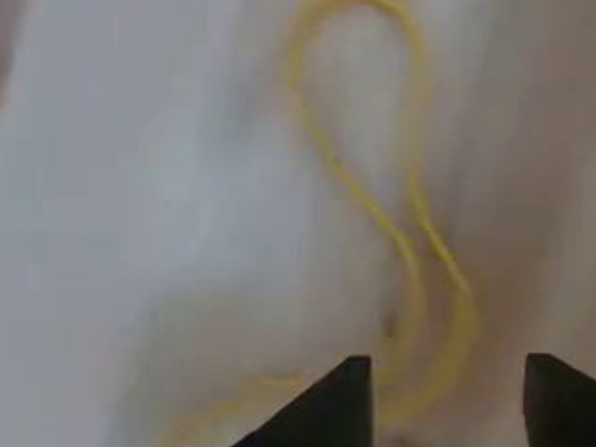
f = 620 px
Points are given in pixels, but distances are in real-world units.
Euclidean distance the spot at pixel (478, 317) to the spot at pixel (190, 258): 6.7 cm
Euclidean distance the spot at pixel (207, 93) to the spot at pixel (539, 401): 9.8 cm
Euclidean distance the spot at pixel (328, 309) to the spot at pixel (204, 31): 6.8 cm
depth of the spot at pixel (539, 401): 9.0 cm
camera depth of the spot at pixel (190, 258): 14.6 cm
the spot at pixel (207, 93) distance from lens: 14.7 cm
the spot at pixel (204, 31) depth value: 14.7 cm
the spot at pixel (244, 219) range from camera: 14.5 cm
